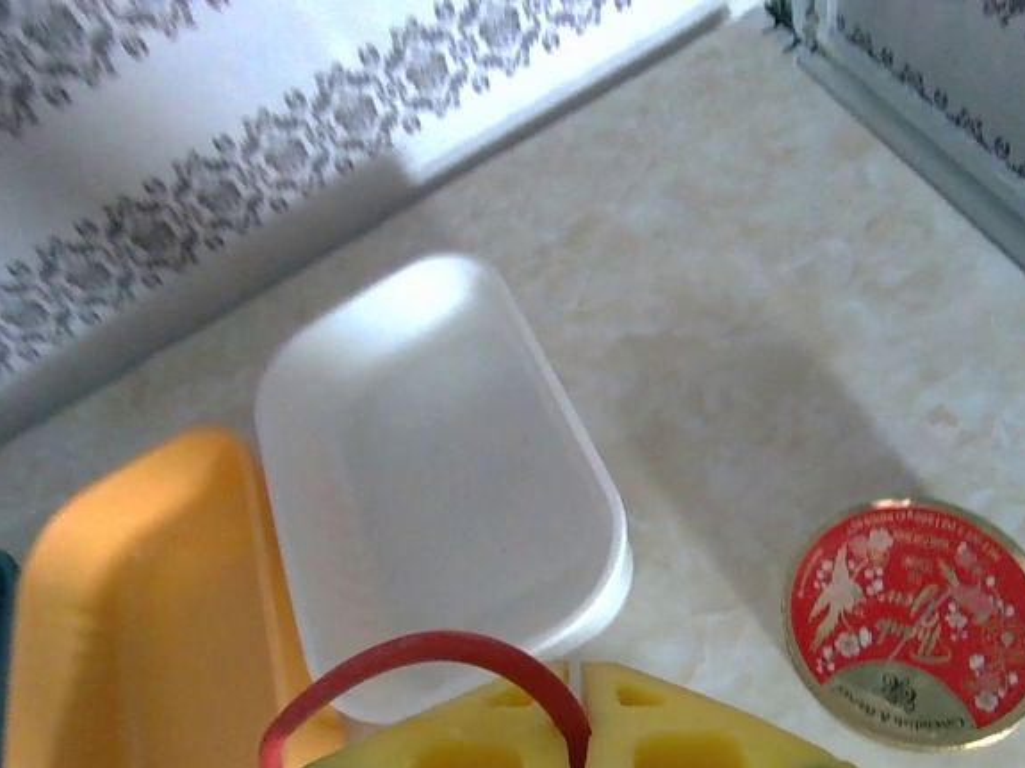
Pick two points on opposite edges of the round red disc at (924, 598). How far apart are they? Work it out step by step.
Real span ≈ 9.4 cm
Edges: (908, 743), (935, 504)
Span in the image = √((935 − 908)² + (743 − 504)²) = 241 px
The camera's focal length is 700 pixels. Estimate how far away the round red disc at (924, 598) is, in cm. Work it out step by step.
Distance = focal length × real span ÷ span in the image = 700 × 9.4 ÷ 241 = 27.3 cm
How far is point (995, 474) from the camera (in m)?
0.321
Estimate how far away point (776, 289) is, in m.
0.403
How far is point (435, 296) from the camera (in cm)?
42.9
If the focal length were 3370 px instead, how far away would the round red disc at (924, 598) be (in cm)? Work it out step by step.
Distance = focal length × real span ÷ span in the image = 3370 × 9.4 ÷ 241 = 131.4 cm
